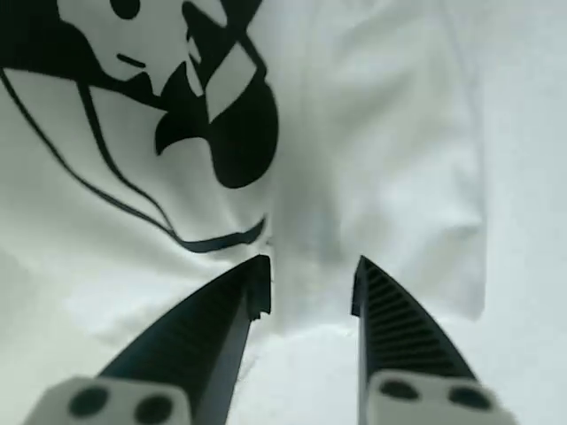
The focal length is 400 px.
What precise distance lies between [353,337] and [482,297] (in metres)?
0.068

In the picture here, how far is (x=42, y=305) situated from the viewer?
0.192 metres

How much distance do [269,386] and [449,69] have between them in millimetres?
181

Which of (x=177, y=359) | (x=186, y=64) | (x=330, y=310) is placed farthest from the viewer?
(x=330, y=310)

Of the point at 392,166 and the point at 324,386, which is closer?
the point at 392,166

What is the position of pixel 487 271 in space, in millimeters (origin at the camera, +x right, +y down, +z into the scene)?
(101, 31, 196)

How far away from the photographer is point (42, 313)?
0.638 feet

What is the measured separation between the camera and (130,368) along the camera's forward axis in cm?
8.6

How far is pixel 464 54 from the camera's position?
0.509ft

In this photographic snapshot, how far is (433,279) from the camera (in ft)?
0.636

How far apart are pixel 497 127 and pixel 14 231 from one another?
0.207 meters

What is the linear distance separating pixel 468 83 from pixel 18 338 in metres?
0.239

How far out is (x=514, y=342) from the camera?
0.705ft

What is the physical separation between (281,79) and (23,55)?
0.308ft

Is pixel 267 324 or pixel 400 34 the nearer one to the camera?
pixel 400 34

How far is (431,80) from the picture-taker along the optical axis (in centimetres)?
15.9

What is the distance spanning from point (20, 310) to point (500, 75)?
0.236 m

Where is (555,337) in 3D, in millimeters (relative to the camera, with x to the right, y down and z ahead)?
(149, 70, 216)

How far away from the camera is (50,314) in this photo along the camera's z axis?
19.4 cm

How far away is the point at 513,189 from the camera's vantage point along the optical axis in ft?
0.583

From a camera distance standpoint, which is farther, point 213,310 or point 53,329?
point 53,329

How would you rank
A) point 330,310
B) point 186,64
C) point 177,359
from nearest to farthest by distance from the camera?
point 177,359, point 186,64, point 330,310

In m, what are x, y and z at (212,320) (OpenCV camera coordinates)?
(-0.017, 0.029, 0.103)
